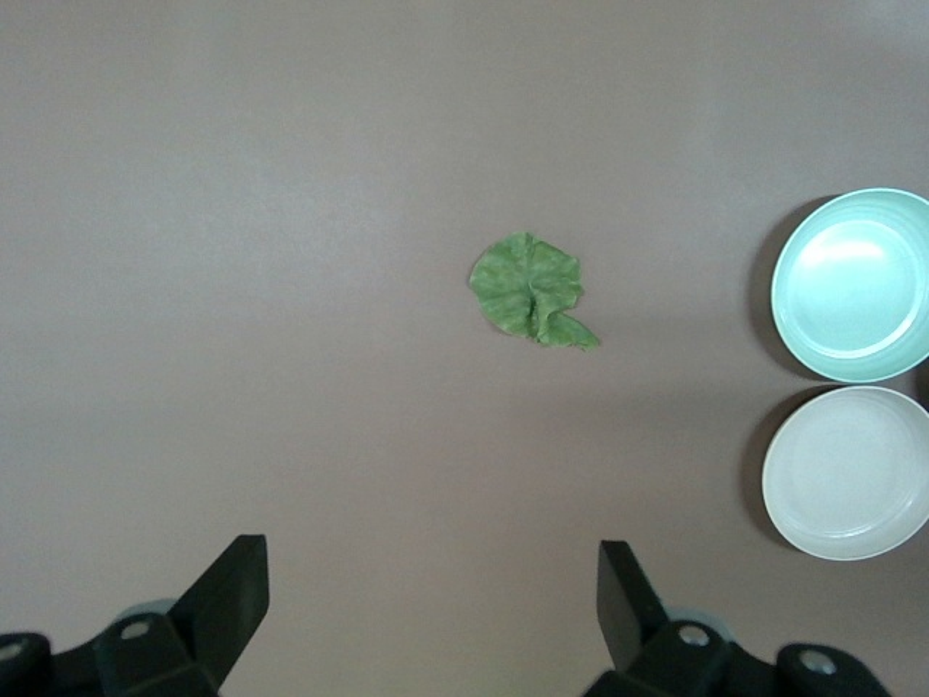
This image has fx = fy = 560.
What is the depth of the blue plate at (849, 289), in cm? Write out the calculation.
Physical span: about 19.2 cm
Edge pixels: (850, 193), (850, 381)
Span in the image = 381 - 193 = 188 px
Distance = focal length * physical span / span in the image = 560 * 19.2 / 188 = 57.2 cm
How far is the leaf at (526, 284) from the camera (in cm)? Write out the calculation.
Physical span: about 11.9 cm
Edge pixels: (514, 234), (542, 344)
Span in the image = sqrt((542 - 514)^2 + (344 - 234)^2) = 114 px
Distance = focal length * physical span / span in the image = 560 * 11.9 / 114 = 58.5 cm
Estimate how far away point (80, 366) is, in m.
0.611
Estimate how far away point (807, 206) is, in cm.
58.2
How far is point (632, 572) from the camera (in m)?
0.130
